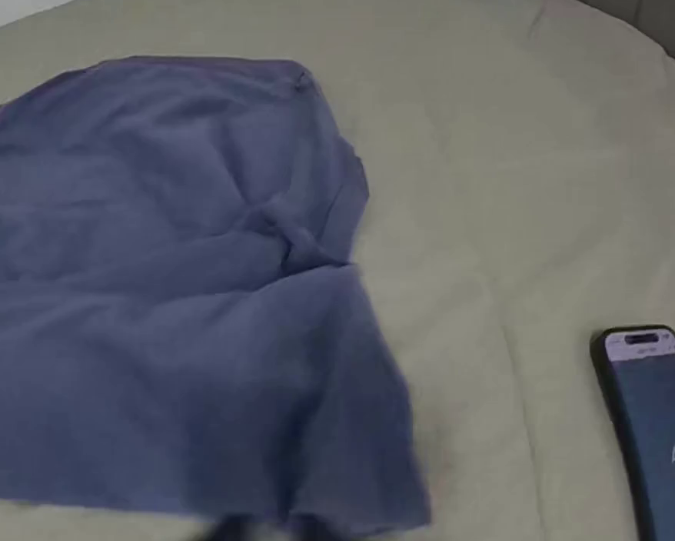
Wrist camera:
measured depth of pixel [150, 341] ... 0.195 m
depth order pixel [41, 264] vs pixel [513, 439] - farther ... pixel [41, 264]
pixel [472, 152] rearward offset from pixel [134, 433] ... 0.147 m
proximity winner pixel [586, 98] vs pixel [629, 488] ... pixel [629, 488]
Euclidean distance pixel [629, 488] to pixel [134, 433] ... 0.247 m
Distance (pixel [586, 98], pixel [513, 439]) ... 0.381 m
